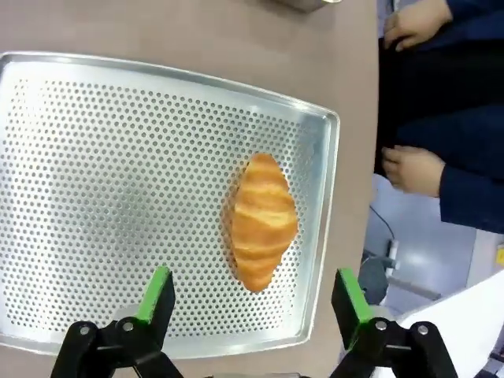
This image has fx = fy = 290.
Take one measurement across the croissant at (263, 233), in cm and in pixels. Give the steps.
Real span ≈ 13.2 cm
Endpoints: (252, 157), (270, 282)
Span in the image = √((270 - 252)² + (282 - 157)²) = 126 px
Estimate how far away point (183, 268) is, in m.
0.28
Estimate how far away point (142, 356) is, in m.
0.08
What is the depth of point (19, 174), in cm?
21.0
